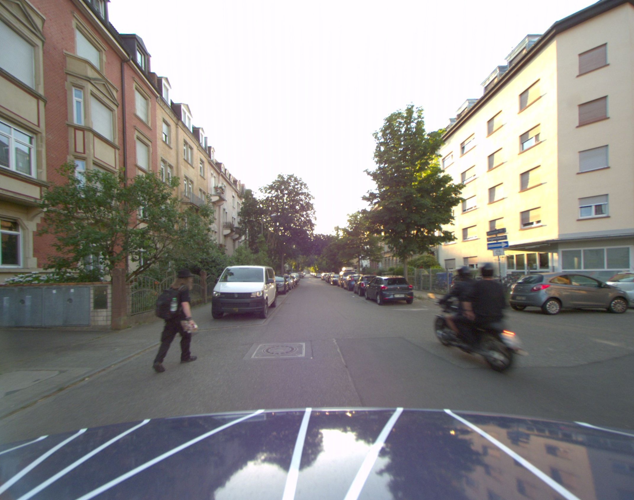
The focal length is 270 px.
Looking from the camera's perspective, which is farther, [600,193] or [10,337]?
[600,193]

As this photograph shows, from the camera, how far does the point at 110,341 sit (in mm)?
6654

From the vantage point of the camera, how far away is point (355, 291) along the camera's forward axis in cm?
2052

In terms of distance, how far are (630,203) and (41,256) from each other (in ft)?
96.1

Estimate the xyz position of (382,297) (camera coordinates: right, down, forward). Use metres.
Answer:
(3.17, 2.32, 13.01)

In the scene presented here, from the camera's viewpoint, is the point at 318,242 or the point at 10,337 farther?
the point at 318,242

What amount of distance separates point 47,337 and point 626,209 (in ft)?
85.8

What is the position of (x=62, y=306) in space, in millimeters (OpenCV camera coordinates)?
(-7133, 1590, 7216)

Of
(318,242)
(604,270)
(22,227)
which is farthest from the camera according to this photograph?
(318,242)

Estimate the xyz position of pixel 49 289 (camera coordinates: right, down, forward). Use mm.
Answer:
(-7491, 1129, 7259)

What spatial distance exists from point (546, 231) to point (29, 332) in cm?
2568

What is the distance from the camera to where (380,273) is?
3560cm

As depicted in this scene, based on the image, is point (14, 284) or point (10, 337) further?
point (14, 284)

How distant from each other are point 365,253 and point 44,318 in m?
24.3

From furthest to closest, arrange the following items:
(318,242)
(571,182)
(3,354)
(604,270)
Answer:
(318,242), (571,182), (604,270), (3,354)

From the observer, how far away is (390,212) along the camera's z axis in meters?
13.9

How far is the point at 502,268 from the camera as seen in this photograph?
21998 millimetres

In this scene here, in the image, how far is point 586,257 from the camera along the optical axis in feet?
53.8

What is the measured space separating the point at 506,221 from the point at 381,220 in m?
13.2

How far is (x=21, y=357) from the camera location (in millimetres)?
5188

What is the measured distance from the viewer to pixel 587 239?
51.5 feet

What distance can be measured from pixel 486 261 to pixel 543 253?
18.6 feet

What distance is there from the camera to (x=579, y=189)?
1687 cm
